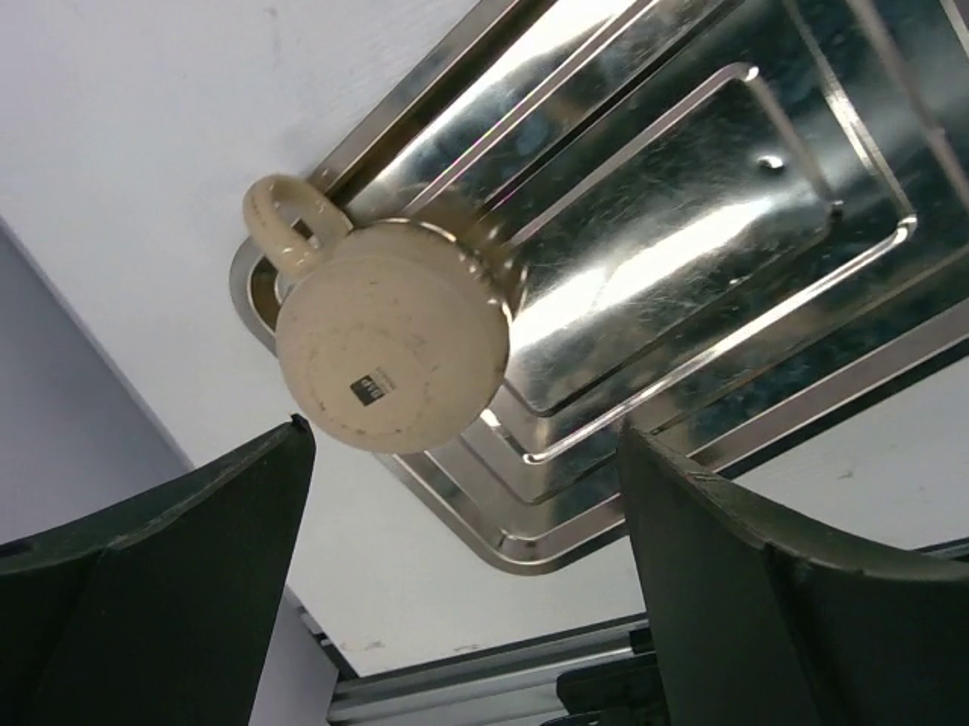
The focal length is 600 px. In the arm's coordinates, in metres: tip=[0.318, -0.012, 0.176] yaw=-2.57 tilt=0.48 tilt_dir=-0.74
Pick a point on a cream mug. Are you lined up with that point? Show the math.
Cream mug: at (391, 325)
Going straight down, the gripper lands at: (505, 309)
Gap right in the image ≈ -0.039 m
Gap up in the image ≈ 0.002 m
Image right, in the arm's axes = (cos(yaw), sin(yaw)) = (cos(-2.57), sin(-2.57)) = (-0.841, -0.541)
Image up, in the arm's axes = (-sin(yaw), cos(yaw)) = (0.541, -0.841)
Move = gap right · image right + gap up · image up = -0.039 · (-0.841, -0.541) + 0.002 · (0.541, -0.841) = (0.034, 0.019) m
Goal = tip + move = (0.318, -0.012) + (0.034, 0.019) = (0.352, 0.007) m
Length of the move = √(0.034² + 0.019²) = 0.039 m
Lined up (within 0.02 m)? 0.039 ≥ 0.02, so no
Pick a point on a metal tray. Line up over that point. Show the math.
Metal tray: at (721, 185)
Going straight down, the gripper lands at: (505, 309)
Gap right in the image ≈ 0.089 m
Gap up in the image ≈ 0.044 m
Image right, in the arm's axes = (cos(yaw), sin(yaw)) = (cos(-2.57), sin(-2.57)) = (-0.841, -0.541)
Image up, in the arm's axes = (-sin(yaw), cos(yaw)) = (0.541, -0.841)
Move = gap right · image right + gap up · image up = 0.089 · (-0.841, -0.541) + 0.044 · (0.541, -0.841) = (-0.051, -0.085) m
Goal = tip + move = (0.318, -0.012) + (-0.051, -0.085) = (0.267, -0.097) m
Length of the move = √((-0.051)² + (-0.085)²) = 0.099 m
Lined up to begin with (within 0.02 m)? 0.099 ≥ 0.02, so no
